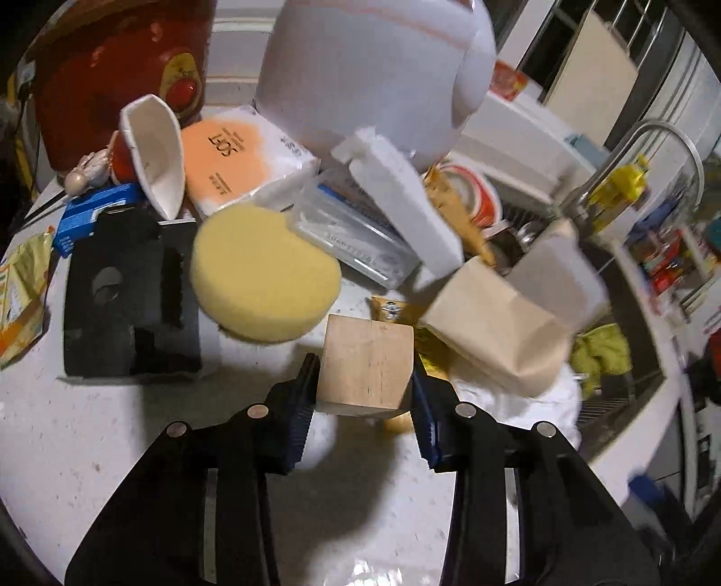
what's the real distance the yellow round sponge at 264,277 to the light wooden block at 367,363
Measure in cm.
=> about 7.4 cm
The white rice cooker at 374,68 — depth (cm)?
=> about 13.8 cm
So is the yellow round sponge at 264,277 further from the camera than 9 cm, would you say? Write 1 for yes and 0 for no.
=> 1
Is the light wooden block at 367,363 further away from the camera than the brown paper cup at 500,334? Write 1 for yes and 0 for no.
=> 0
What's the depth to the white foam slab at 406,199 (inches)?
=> about 5.9 in
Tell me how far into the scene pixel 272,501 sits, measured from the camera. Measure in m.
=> about 0.104 m
